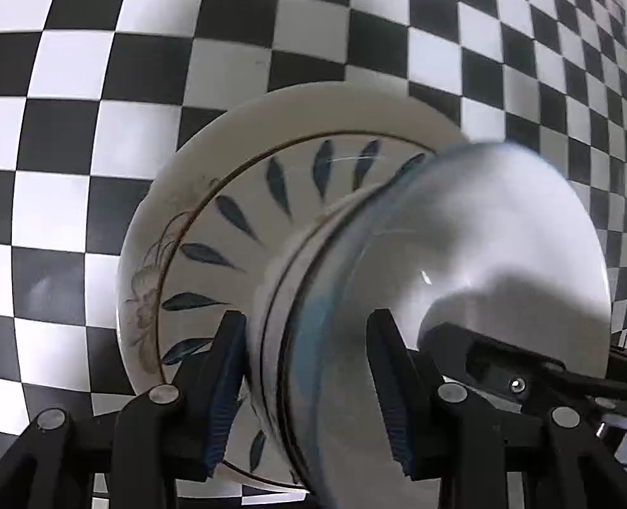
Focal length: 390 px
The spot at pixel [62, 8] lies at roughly 143 mm from the camera.
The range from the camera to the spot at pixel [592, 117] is 286 mm.
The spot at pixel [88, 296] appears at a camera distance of 172 mm.
